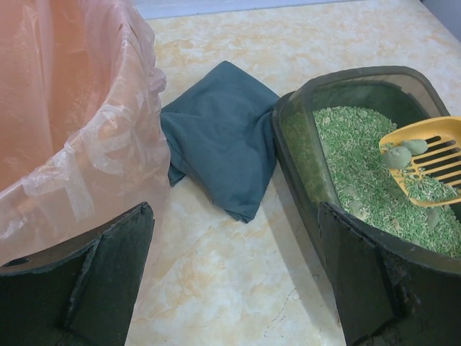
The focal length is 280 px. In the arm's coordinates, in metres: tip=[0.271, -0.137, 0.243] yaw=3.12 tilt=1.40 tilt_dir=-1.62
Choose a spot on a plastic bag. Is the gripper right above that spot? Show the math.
Plastic bag: at (85, 153)
Going straight down, the gripper lands at: (213, 282)
Offset right in the picture ≈ -0.075 m
Offset up in the picture ≈ 0.018 m
Picture right, in the arm's axes = (cos(yaw), sin(yaw)) = (cos(3.12), sin(3.12)) = (-1.000, 0.022)
Picture up, in the arm's axes = (-sin(yaw), cos(yaw)) = (-0.022, -1.000)
Move = offset right × picture right + offset up × picture up = -0.075 × (-1.000, 0.022) + 0.018 × (-0.022, -1.000) = (0.075, -0.020) m
Target = tip + move = (0.271, -0.137) + (0.075, -0.020) = (0.346, -0.157) m
Distance to move = √(0.075² + (-0.020)²) = 0.078 m
Lined up (within 0.02 m)? 0.078 ≥ 0.02, so no
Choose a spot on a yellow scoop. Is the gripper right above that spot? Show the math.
Yellow scoop: at (441, 162)
Going straight down, the gripper lands at: (213, 282)
Offset right in the picture ≈ 0.262 m
Offset up in the picture ≈ 0.124 m
Picture right, in the arm's axes = (cos(yaw), sin(yaw)) = (cos(3.12), sin(3.12)) = (-1.000, 0.022)
Picture up, in the arm's axes = (-sin(yaw), cos(yaw)) = (-0.022, -1.000)
Move = offset right × picture right + offset up × picture up = 0.262 × (-1.000, 0.022) + 0.124 × (-0.022, -1.000) = (-0.265, -0.118) m
Target = tip + move = (0.271, -0.137) + (-0.265, -0.118) = (0.006, -0.255) m
Distance to move = √((-0.265)² + (-0.118)²) = 0.290 m
Lined up (within 0.02 m)? 0.290 ≥ 0.02, so no
